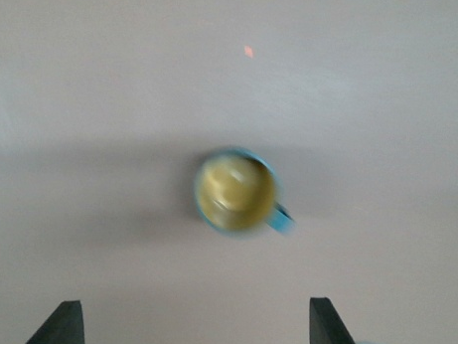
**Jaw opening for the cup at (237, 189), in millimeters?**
95 mm wide.

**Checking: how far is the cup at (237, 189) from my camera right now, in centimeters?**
The depth is 45.0 cm.

